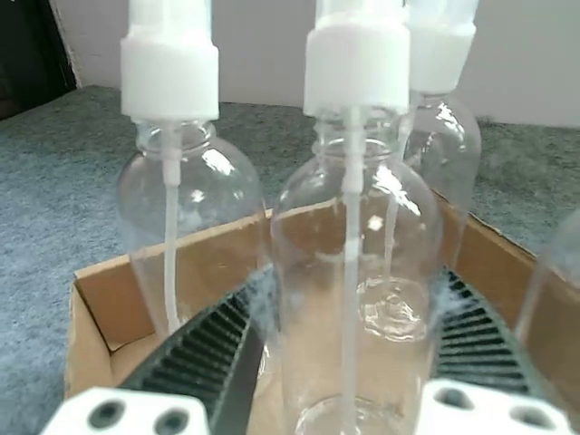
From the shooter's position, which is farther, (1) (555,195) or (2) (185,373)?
(1) (555,195)

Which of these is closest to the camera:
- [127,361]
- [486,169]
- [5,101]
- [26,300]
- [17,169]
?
[127,361]

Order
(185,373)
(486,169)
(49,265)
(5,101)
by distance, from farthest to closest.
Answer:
(5,101)
(486,169)
(49,265)
(185,373)

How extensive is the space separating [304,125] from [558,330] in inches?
9.87

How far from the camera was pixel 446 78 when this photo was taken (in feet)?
0.372

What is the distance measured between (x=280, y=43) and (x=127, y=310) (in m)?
0.291

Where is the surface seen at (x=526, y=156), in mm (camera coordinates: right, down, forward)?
(161, -41, 279)

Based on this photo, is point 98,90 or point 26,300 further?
point 98,90

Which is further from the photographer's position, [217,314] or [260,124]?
[260,124]

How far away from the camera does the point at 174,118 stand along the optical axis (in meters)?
0.097

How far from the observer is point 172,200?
108 millimetres

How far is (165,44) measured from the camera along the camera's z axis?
0.298 ft

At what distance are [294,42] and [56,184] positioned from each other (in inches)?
9.10

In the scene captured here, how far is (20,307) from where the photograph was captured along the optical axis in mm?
200

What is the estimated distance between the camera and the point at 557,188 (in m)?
0.247

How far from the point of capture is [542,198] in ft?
0.787

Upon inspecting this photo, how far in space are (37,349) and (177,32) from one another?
0.157 metres

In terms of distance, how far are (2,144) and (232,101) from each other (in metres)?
0.213

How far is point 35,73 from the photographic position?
18.09 inches

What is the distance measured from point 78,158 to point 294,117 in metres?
0.181

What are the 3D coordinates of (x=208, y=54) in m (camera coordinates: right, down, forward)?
(-0.019, -0.038, 0.097)

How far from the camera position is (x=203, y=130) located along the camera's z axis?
104 millimetres

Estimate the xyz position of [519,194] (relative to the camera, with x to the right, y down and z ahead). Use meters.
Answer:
(0.138, -0.013, 0.246)
